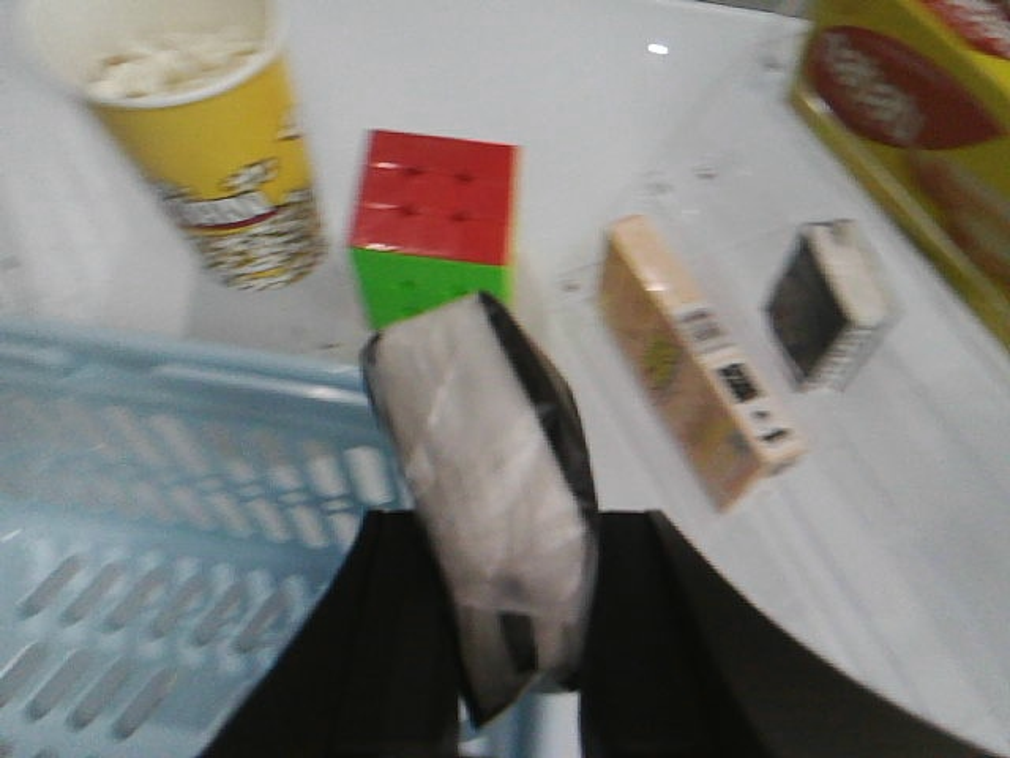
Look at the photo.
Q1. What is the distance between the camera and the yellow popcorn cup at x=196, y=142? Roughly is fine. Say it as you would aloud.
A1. three hundred sixty-eight millimetres

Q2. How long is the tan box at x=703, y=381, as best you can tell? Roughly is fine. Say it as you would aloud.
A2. one hundred fifty-three millimetres

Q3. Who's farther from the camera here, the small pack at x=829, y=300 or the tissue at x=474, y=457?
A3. the small pack

